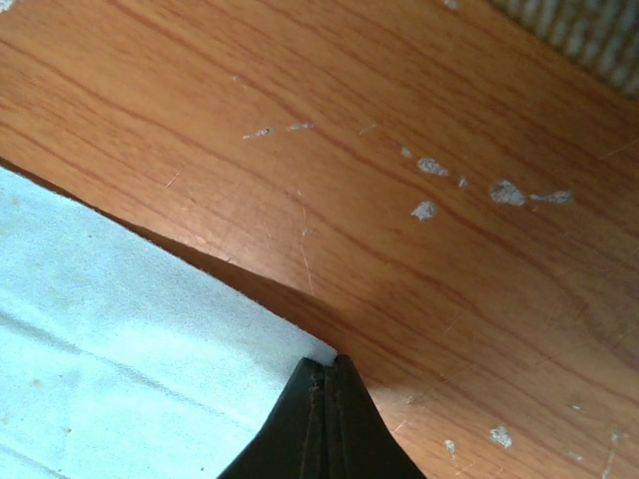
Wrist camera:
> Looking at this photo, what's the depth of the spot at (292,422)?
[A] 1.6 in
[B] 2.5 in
B
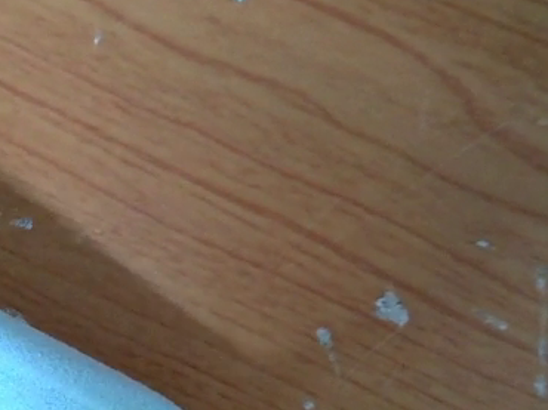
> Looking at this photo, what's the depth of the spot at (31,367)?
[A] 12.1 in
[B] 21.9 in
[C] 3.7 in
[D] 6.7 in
C
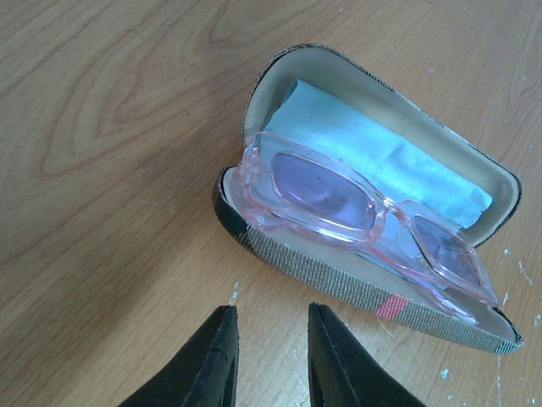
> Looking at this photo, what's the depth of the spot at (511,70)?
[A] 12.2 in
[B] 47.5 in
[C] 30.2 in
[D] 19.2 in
A
